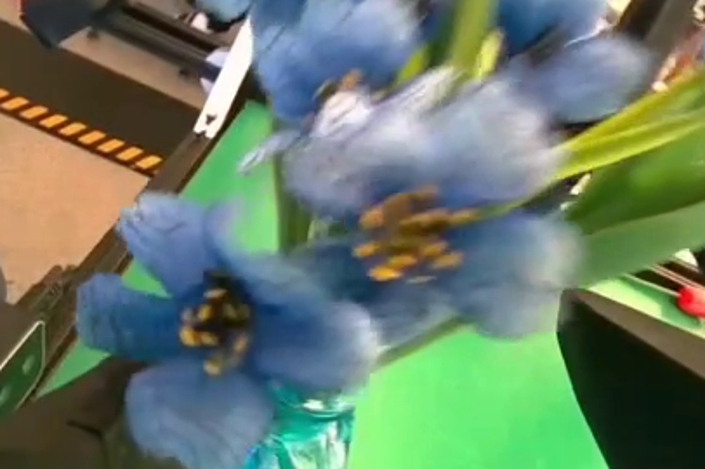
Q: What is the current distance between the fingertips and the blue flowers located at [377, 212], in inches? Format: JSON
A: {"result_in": 1.8}
